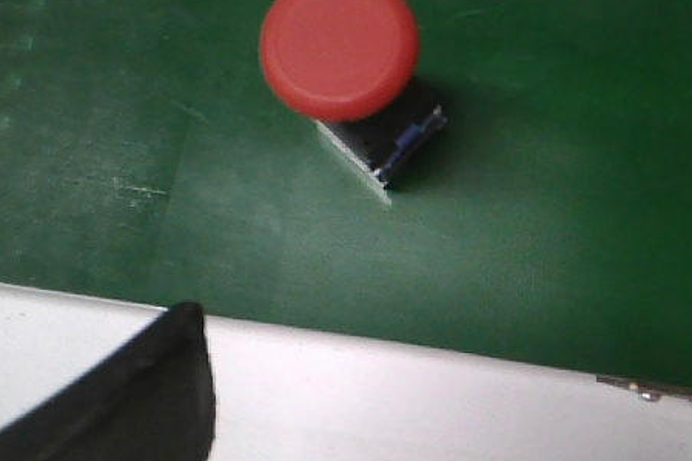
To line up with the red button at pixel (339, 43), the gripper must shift left.
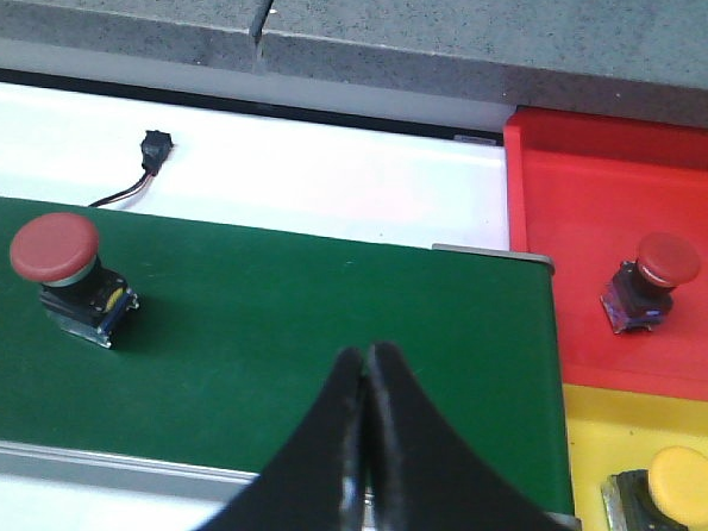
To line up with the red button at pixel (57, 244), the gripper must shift left.
